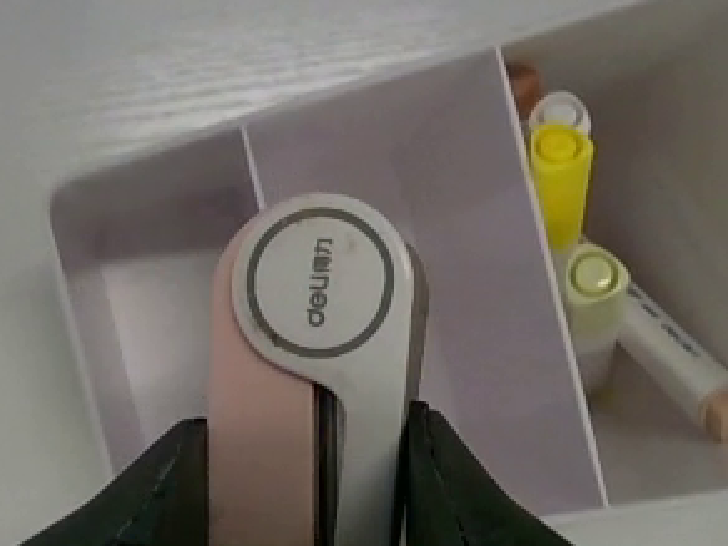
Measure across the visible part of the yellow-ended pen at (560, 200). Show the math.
True size ≈ 2.6 cm
Opposite edges: (560, 125), (560, 250)
Size in the image = 250 - 125 = 125 px
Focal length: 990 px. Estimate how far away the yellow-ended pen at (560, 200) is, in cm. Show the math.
Depth = focal length · true size / size in the image = 990 · 2.6 / 125 = 20.6 cm
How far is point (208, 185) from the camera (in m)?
0.235
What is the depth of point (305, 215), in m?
0.145
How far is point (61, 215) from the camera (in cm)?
23.0
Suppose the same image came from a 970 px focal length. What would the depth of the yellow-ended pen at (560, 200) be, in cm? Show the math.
Depth = focal length · true size / size in the image = 970 · 2.6 / 125 = 20.2 cm
